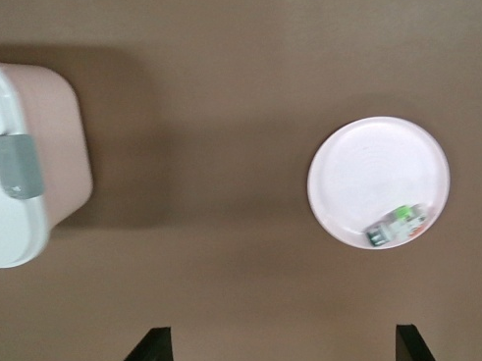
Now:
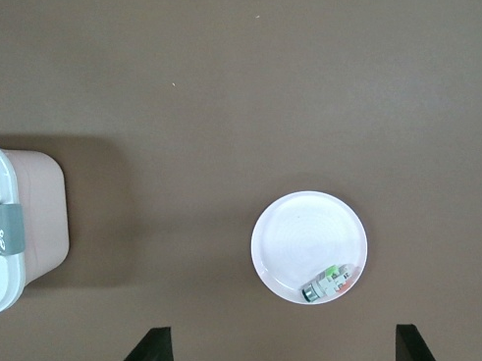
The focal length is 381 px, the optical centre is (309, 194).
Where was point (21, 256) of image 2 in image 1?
[40, 199]
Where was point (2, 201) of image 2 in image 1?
[6, 132]
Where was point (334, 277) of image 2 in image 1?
[407, 219]
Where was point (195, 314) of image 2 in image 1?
[242, 257]
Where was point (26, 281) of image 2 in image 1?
[50, 226]
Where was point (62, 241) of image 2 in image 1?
[84, 177]
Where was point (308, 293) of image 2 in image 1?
[375, 237]
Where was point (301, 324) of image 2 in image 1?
[362, 269]
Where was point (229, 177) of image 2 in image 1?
[280, 98]
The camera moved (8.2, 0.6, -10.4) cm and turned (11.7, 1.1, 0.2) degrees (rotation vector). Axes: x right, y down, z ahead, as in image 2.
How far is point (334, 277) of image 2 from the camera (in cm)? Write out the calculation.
In image 1: (407, 219)
Lens distortion: small
With the camera's turn undone = (407, 219) rotated by (-11.7, -1.1, -0.2) degrees = (403, 299)
Disparity in x = 403 − 334 = 69 px
Pixels from centre = 403 − 309 = 94 px
Depth = (focal length × move right − pixels from centre × move ahead) / disparity = (381 × 8.2 − 94 × (-10.4)) / 69 = (3124.2 − (-977.6)) / 69 = 4101.8 / 69 = 59.4 cm
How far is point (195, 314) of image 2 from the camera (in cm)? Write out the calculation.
In image 1: (242, 257)
Lens distortion: small
With the camera's turn undone = (242, 257) rotated by (-11.7, -1.1, -0.2) degrees = (231, 342)
Disparity in x = 231 − 195 = 36 px
Pixels from centre = 231 − 309 = -78 px
Depth = (focal length × move right − pixels from centre × move ahead) / disparity = (381 × 8.2 − (-78) × (-10.4)) / 36 = (3124.2 − 811.2) / 36 = 2313 / 36 = 64.2 cm
